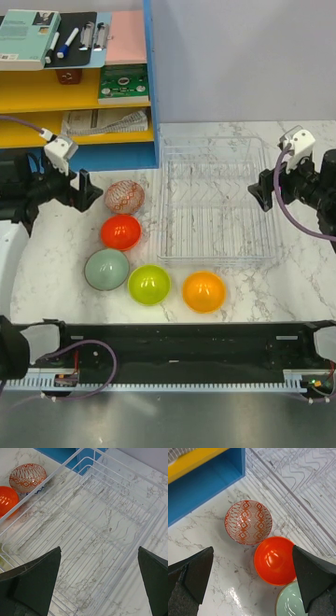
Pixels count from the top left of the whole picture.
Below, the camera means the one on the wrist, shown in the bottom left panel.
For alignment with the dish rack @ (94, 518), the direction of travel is left.
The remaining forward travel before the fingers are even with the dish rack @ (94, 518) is 9.9 inches.
